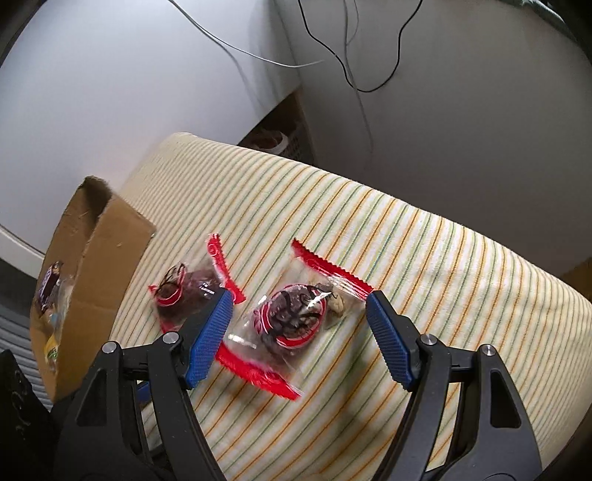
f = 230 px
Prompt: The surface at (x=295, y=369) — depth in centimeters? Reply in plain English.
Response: Somewhere near 11.4 cm.

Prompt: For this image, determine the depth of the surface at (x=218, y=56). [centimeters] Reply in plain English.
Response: 28.9 cm or so.

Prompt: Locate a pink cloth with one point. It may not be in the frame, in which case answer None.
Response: None

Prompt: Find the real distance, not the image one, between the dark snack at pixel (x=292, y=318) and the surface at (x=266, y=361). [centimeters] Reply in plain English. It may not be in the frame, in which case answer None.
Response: roughly 2.8 cm

